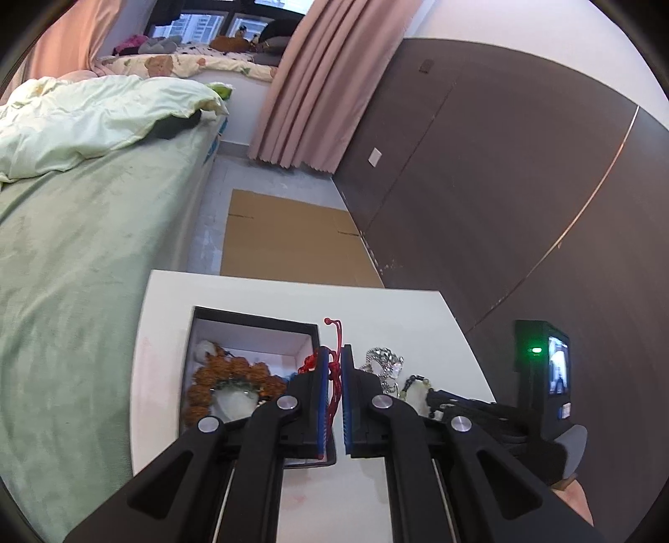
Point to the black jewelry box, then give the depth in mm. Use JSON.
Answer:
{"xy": [251, 320], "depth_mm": 200}

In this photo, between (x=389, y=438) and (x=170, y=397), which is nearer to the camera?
(x=389, y=438)

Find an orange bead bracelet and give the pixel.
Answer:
(234, 376)

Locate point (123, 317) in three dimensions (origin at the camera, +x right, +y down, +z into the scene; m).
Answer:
(-0.217, 0.032, 0.196)

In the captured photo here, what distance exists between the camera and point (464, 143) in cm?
75.8

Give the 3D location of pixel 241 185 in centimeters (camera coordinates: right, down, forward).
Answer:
(-51.0, -55.3, 126.6)

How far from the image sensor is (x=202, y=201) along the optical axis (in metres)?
1.056

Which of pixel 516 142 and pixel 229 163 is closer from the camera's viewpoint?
pixel 516 142

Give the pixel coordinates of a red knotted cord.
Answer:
(333,376)

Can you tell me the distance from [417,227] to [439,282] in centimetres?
25.9

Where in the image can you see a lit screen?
(558, 366)

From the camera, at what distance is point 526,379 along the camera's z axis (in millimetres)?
131

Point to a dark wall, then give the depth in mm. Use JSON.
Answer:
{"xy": [501, 188], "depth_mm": 636}

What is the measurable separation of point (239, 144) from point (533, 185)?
63.53 inches

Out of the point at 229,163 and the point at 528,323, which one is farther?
the point at 229,163

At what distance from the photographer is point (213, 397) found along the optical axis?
18.2cm

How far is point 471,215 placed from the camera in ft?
2.459

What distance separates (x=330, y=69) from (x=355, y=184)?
29.36 inches

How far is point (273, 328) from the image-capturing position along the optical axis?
20.8 centimetres

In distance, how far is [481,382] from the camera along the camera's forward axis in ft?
1.070

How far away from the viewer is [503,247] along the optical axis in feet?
2.099

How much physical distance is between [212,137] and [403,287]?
3.138 ft
